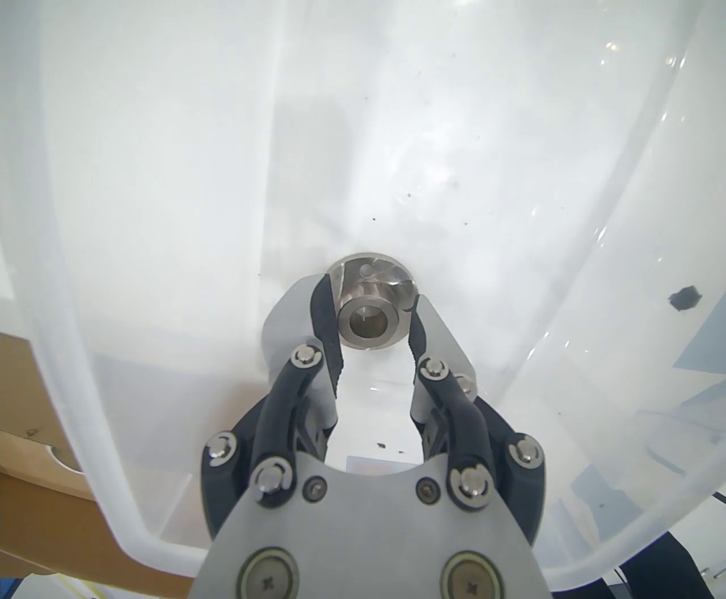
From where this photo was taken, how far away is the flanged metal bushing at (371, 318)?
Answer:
14.2cm
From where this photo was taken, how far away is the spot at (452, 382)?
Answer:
8.8cm
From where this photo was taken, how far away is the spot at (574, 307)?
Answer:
16.0cm
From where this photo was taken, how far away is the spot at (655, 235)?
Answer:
13.9cm
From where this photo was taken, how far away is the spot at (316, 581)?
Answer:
4.5cm
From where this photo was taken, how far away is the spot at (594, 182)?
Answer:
12.8cm
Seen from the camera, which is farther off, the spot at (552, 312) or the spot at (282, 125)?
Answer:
The spot at (552, 312)
